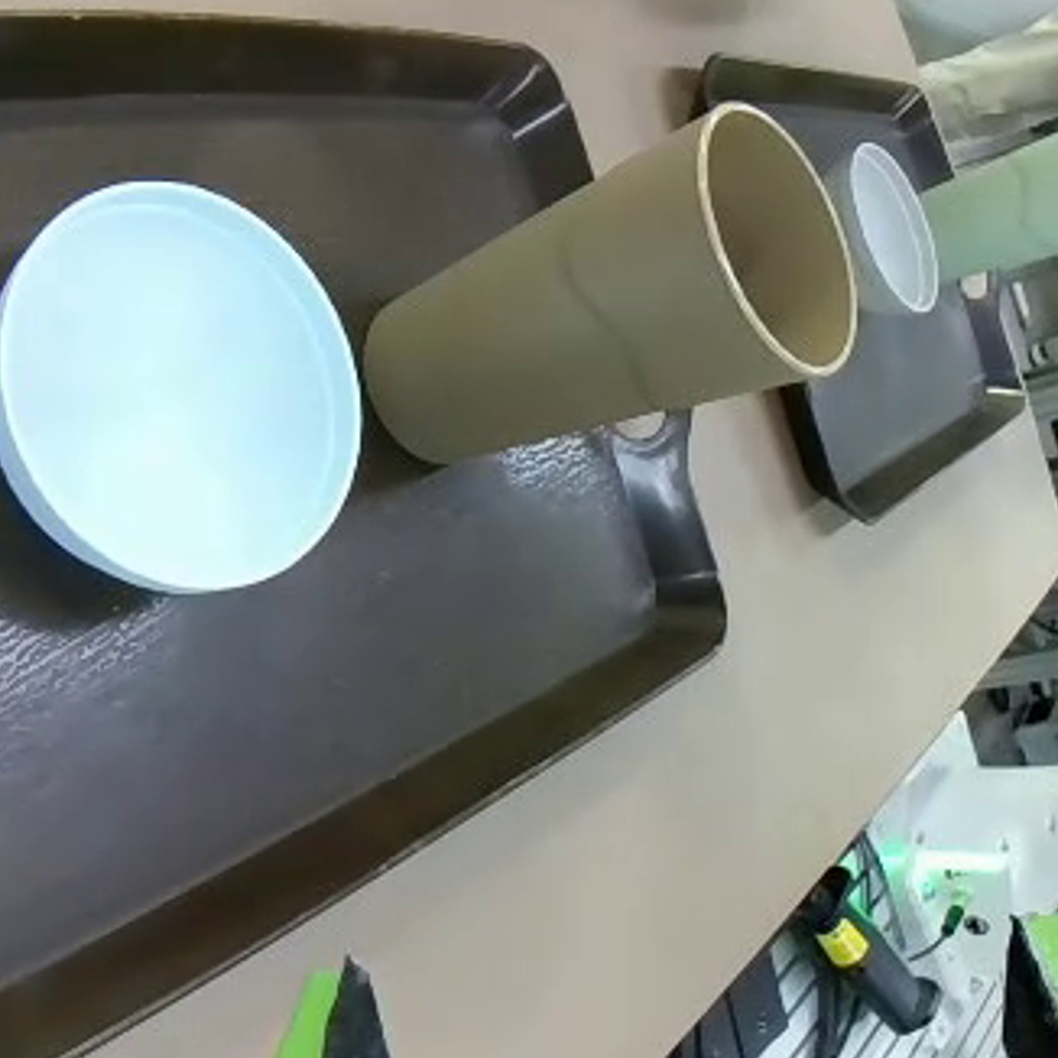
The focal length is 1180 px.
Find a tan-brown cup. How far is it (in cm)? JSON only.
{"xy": [689, 283], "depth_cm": 31.8}
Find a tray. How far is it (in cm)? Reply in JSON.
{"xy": [66, 787], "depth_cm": 29.8}
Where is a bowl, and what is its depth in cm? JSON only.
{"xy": [170, 358], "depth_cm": 31.0}
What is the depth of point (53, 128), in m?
0.327
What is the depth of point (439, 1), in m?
0.494
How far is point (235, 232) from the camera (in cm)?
31.6
